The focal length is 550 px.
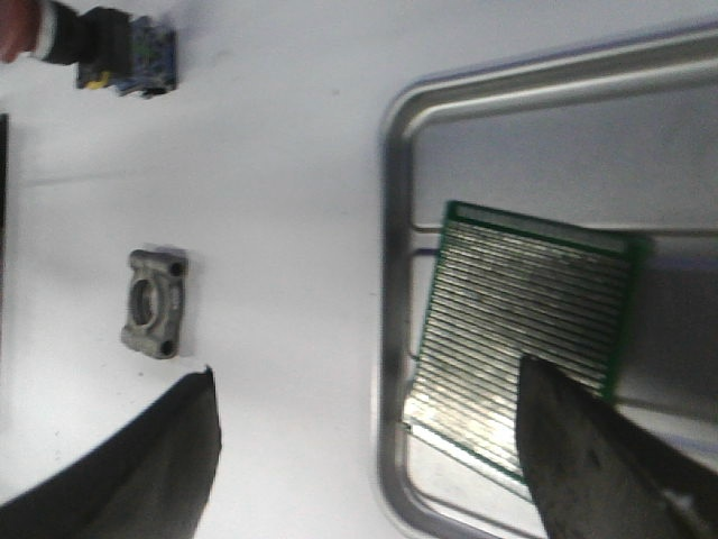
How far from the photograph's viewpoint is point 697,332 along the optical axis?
0.452 feet

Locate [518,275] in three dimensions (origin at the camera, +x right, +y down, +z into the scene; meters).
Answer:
(0.049, 0.006, 0.166)

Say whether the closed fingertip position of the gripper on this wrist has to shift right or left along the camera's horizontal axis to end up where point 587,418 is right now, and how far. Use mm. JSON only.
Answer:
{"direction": "right", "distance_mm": 34}

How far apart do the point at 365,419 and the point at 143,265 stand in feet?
0.49

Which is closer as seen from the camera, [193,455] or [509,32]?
[193,455]

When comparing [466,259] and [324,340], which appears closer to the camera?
[466,259]

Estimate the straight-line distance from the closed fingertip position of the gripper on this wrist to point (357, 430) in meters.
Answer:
0.10

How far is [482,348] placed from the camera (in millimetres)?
172

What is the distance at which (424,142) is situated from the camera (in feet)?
0.62

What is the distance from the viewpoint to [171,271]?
278 mm

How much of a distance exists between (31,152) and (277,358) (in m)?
0.30

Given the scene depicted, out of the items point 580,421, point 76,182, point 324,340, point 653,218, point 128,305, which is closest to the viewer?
point 580,421

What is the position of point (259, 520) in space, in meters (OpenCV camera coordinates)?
(-0.041, 0.114, 0.241)

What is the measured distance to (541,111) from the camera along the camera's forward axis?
165mm

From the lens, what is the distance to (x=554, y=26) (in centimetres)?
16.5

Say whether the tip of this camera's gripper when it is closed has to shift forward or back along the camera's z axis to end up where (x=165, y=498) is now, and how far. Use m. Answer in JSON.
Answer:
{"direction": "back", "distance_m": 0.028}

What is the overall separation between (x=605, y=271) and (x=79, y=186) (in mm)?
331

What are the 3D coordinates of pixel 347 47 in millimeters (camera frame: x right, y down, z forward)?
(-3, -82, 217)

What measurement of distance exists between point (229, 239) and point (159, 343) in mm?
65

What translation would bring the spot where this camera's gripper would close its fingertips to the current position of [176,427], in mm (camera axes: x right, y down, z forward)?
(-33, -3, -23)

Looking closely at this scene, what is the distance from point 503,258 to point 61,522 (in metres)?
0.13

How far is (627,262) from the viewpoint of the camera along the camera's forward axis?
0.483ft

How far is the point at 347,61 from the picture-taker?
8.55 inches

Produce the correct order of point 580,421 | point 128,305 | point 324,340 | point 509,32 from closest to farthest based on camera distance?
point 580,421 < point 509,32 < point 324,340 < point 128,305

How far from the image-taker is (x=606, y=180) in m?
0.15

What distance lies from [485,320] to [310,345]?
0.265 ft

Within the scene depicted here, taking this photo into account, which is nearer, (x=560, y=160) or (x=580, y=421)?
(x=580, y=421)
